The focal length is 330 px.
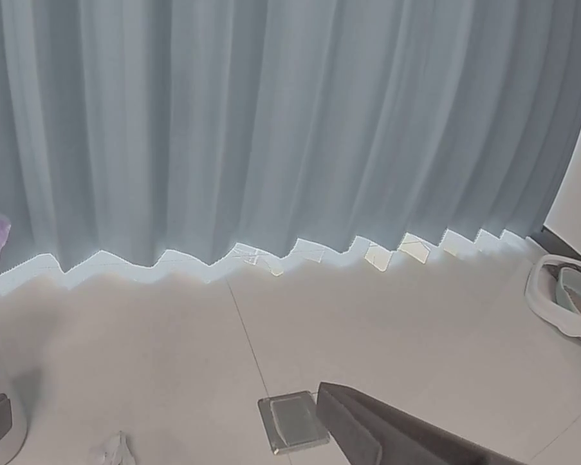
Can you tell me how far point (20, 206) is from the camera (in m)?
0.645

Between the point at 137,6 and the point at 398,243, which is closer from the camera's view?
the point at 137,6

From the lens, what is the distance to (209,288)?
819mm

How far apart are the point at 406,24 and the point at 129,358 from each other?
3.121ft

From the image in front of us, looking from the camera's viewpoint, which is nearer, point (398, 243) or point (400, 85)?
point (400, 85)

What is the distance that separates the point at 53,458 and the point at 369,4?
42.82 inches

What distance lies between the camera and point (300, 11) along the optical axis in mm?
647

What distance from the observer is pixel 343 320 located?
81.8cm

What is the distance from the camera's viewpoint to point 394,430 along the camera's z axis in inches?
2.89

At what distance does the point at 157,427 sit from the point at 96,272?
466 millimetres

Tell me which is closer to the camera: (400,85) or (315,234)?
(400,85)

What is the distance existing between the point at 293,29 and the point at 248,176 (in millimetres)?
357

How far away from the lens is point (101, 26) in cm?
51.3

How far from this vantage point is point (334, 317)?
32.33 inches

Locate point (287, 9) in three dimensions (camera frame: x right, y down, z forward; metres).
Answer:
(0.023, -0.462, 0.640)

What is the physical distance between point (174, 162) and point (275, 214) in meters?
0.306

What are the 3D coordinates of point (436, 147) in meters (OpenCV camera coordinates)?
(0.404, -0.222, 0.914)

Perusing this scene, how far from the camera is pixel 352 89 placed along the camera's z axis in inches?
30.80

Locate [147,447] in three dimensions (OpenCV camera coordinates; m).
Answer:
(-0.216, 0.370, 0.467)

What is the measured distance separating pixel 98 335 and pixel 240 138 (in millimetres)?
551

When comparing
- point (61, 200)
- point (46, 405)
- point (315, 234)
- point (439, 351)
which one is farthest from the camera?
point (315, 234)

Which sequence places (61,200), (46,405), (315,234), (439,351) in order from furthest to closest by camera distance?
1. (315,234)
2. (439,351)
3. (61,200)
4. (46,405)

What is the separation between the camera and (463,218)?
1181 millimetres
